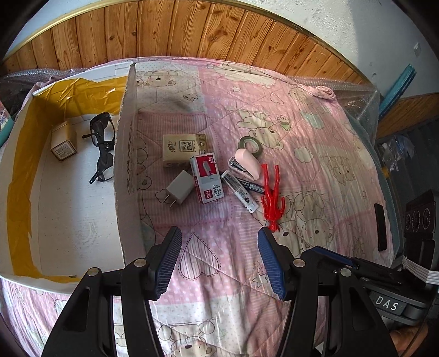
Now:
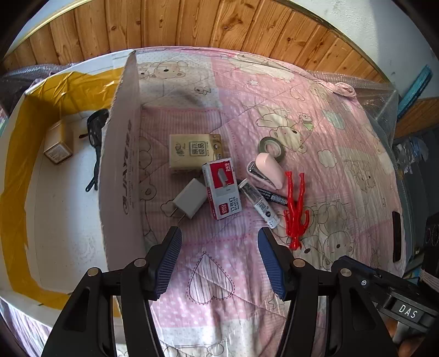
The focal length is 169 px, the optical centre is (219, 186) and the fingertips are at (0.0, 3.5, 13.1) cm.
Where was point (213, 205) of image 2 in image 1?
[199, 191]
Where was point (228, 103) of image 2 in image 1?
[212, 108]
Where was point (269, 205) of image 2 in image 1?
[248, 192]
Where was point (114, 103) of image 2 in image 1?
[123, 107]
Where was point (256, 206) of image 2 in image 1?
[236, 192]
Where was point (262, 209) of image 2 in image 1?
[241, 196]
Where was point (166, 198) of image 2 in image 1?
[160, 187]
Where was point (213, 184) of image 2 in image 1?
[199, 173]
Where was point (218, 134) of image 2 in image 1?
[203, 134]
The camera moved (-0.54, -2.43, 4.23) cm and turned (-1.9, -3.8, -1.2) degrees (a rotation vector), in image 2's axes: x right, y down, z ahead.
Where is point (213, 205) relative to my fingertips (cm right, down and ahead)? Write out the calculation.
In image 1: (199, 191)
Lens distortion: small
Without the rotation = (199, 191) rotated by (1.9, 3.8, 1.2) degrees = (210, 185)
Disparity in y = 185 - 205 = -20 px
Pixels from centre = 185 - 186 = -1 px
Depth = (focal length · move down - pixels from centre · move ahead) / disparity = (169 · (-2.43) - (-1) · 4.23) / (-20) = (-410.67 - (-4.23)) / (-20) = -406.44 / (-20) = 20.3 cm
Right of the camera = (x - centre x) · depth / focal length = (213 - 219) · 20.3 / 169 = -0.7 cm
Down from the camera = (y - centre y) · depth / focal length = (205 - 186) · 20.3 / 169 = 2.3 cm
From the fingertips = (right, down, depth) - fingertips = (-0.7, 2.3, 20.3) - (0.0, 3.5, 13.1) = (-0.7, -1.2, 7.2) cm
Would closing now pinch that exact spot? no
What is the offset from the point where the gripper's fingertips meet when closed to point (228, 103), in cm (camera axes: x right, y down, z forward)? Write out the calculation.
In image 1: (212, 108)
Lens distortion: small
Without the rotation = (212, 108) rotated by (1.9, 3.8, 1.2) degrees = (225, 101)
Disparity in x = 225 - 228 = -3 px, too small to triangulate
Estimated depth ≈ 29.5 cm
Right of the camera ≈ 1.7 cm
Down from the camera ≈ -15.8 cm
From the fingertips = (right, down, depth) - fingertips = (1.7, -15.8, 29.5) - (0.0, 3.5, 13.1) = (1.7, -19.3, 16.4) cm
Would closing now pinch that exact spot? no
